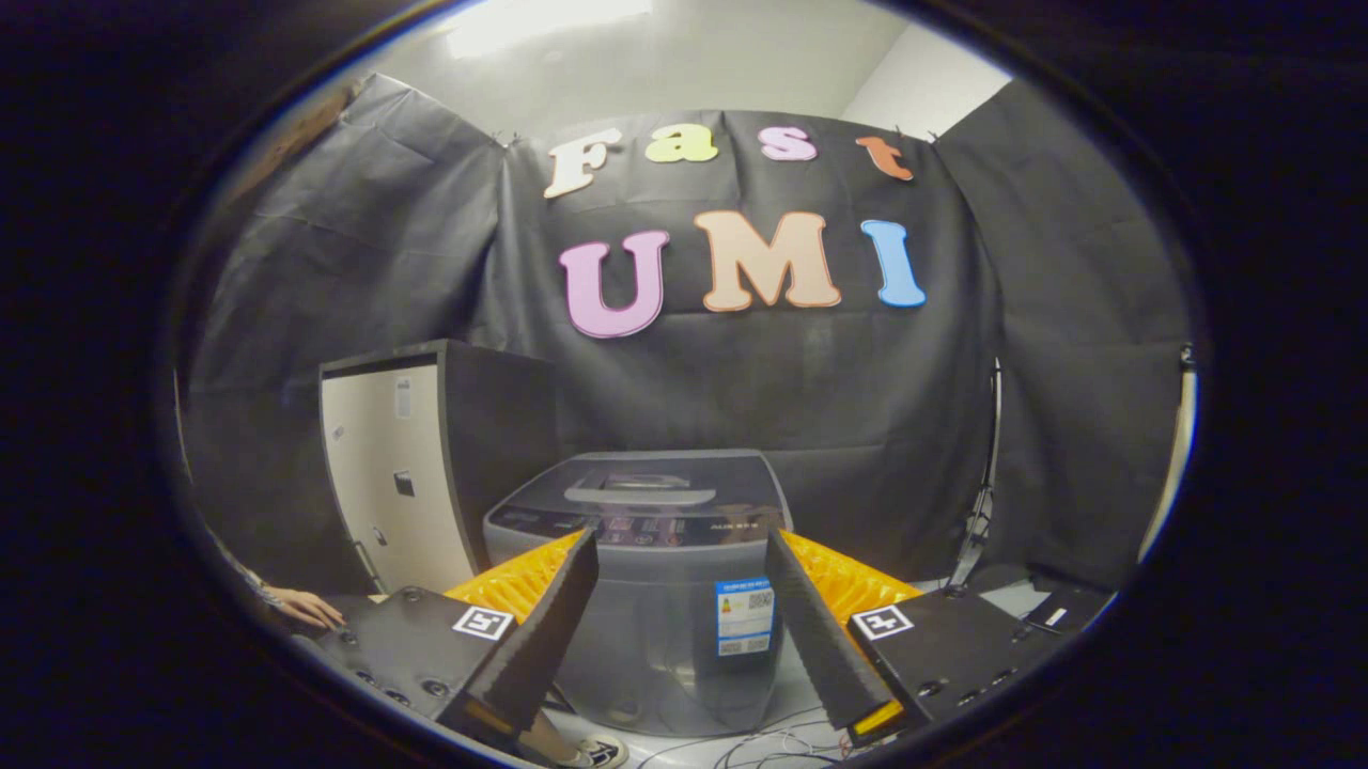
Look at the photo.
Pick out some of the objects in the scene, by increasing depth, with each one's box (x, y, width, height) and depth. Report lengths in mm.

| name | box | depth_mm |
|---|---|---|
| gray washing machine | [484, 450, 308, 287] | 328 |
| blue letter I | [860, 220, 67, 87] | 733 |
| black curtain | [473, 111, 526, 468] | 752 |
| pink letter U | [559, 231, 110, 108] | 830 |

